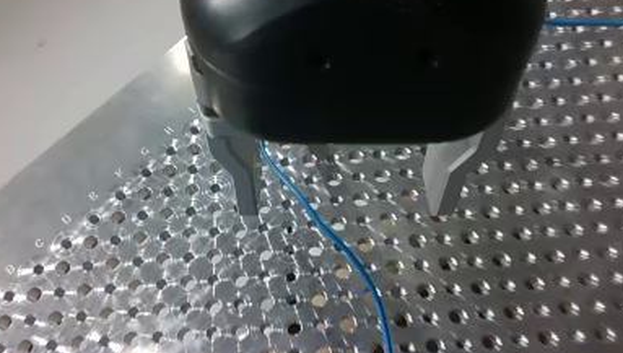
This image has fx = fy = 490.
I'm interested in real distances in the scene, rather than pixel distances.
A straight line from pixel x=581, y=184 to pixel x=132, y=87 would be 28.6cm long.
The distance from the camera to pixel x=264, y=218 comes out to 28.6cm.
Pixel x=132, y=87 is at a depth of 33.2cm.
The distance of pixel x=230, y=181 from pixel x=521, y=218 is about 16.8cm.
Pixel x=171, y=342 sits 25.7cm from the camera.
